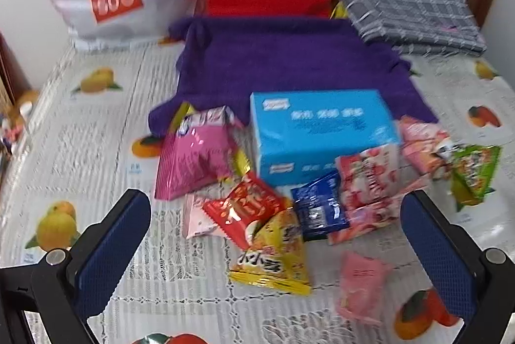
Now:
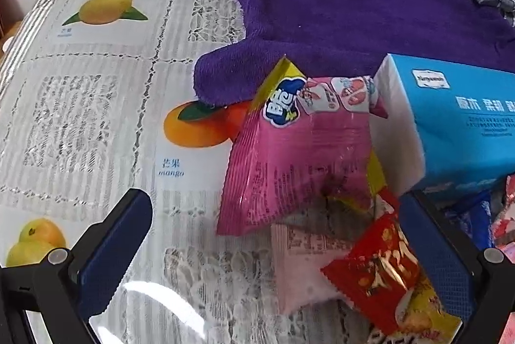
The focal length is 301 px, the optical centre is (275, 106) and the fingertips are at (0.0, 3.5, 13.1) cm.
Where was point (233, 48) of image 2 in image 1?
[168, 102]
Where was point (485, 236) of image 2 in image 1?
[327, 199]
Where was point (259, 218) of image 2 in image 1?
[175, 187]
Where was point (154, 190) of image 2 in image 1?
[125, 181]
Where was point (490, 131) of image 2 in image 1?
[319, 130]
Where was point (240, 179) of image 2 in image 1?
[165, 167]
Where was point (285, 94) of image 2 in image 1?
[186, 122]
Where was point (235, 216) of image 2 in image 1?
[164, 188]
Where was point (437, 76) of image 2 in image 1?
[282, 101]
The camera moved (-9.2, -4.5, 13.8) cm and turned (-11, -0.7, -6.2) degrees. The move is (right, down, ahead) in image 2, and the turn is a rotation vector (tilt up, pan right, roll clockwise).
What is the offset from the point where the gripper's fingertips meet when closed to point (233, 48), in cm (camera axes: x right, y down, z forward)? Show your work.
In image 1: (168, 102)
Lens distortion: too large to triangulate
Depth ≈ 19.9 cm
Right of the camera = (x - centre x) · depth / focal length = (233 - 275) · 19.9 / 301 = -2.8 cm
Down from the camera = (y - centre y) · depth / focal length = (48 - 106) · 19.9 / 301 = -3.8 cm
From the fingertips = (right, down, depth) - fingertips = (-2.8, -3.8, 19.9) - (0.0, 3.5, 13.1) = (-2.8, -7.3, 6.8) cm
Between the fingers? no
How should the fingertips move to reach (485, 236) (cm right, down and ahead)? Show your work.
In image 1: (327, 199)
Lens distortion: too large to triangulate
Depth ≈ 15.2 cm
Right of the camera ≈ 14.1 cm
Down from the camera ≈ 8.8 cm
From the fingertips = (right, down, depth) - fingertips = (14.1, 8.8, 15.2) - (0.0, 3.5, 13.1) = (14.1, 5.3, 2.1) cm
Between the fingers? no
